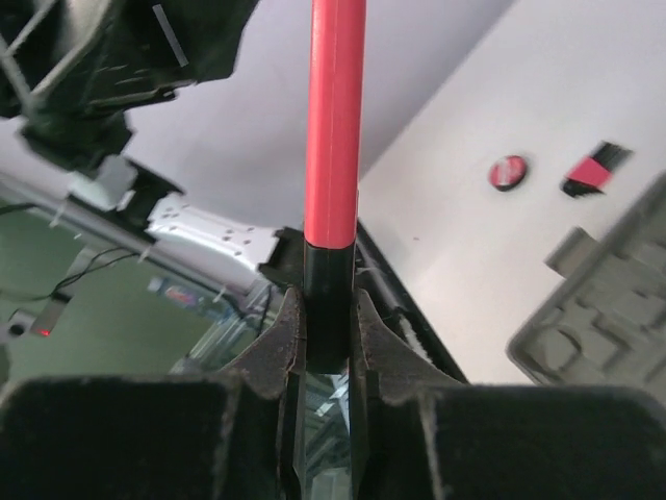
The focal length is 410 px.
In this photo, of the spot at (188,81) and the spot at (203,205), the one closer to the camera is the spot at (188,81).
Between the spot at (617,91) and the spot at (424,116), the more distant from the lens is the spot at (424,116).
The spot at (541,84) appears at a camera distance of 512 millimetres.
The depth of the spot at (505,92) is 557 millimetres.
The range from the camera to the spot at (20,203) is 665 millimetres.
